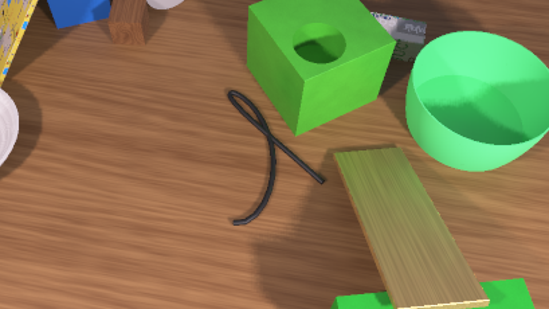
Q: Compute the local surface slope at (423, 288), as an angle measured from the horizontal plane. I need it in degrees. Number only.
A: 24
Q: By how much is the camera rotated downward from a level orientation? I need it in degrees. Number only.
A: 60
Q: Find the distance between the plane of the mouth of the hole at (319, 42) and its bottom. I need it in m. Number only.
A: 0.026
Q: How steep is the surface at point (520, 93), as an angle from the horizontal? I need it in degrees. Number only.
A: 78
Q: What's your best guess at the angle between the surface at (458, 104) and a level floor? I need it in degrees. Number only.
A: 0
